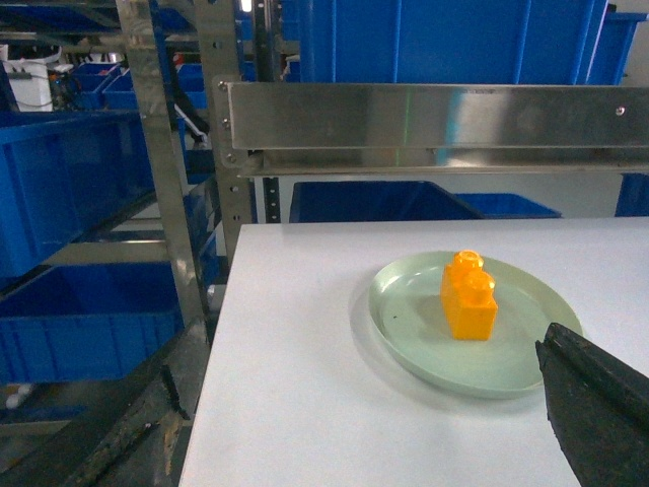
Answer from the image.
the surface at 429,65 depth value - 440 millimetres
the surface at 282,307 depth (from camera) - 389 millimetres
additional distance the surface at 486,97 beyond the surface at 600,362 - 371 millimetres
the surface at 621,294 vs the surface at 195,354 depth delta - 323 millimetres
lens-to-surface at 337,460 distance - 264 millimetres
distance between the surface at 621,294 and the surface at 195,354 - 460 millimetres
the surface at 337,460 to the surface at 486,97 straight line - 394 millimetres
